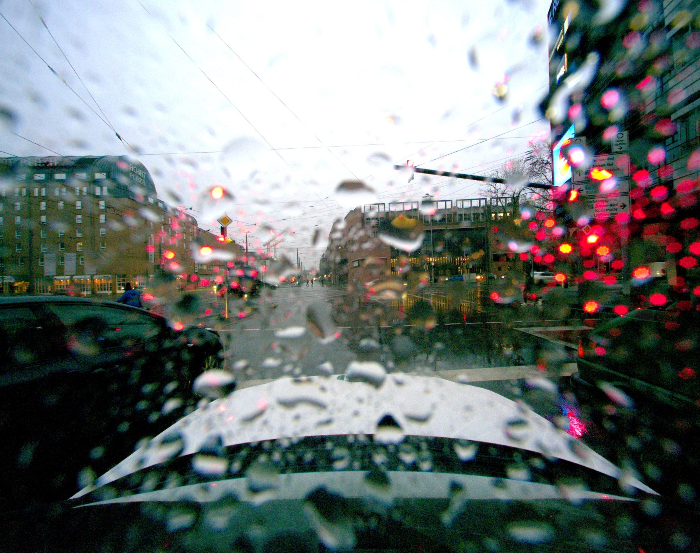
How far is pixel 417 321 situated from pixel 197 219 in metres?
9.09

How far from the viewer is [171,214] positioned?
32.1 feet

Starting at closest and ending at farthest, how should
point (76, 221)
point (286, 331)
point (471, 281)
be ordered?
point (286, 331) → point (471, 281) → point (76, 221)

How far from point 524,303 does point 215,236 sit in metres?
14.8

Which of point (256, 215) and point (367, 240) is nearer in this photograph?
point (256, 215)

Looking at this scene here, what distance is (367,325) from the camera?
27.2 feet

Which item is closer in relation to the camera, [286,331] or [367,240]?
[286,331]

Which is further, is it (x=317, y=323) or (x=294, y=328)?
(x=317, y=323)

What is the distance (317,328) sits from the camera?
778 cm

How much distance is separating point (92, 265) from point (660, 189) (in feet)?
236

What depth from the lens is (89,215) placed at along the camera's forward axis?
172ft

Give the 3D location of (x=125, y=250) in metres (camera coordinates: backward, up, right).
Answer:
(-52.85, 4.85, -46.22)

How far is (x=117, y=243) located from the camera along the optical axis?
52.7 metres

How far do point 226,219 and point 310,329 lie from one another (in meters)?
6.21

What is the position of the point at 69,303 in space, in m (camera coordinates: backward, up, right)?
(-2.08, -0.22, -2.26)

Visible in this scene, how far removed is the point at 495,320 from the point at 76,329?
32.0 feet

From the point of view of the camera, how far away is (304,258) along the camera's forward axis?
57.8 meters

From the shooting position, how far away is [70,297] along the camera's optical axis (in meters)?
2.04

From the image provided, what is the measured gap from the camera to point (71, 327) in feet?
6.63

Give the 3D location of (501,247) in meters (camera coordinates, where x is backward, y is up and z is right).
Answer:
(-64.18, 6.69, 36.00)

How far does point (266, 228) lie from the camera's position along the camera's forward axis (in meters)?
11.1

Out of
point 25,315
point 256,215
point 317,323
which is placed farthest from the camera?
point 256,215

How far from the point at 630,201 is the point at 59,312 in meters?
17.8
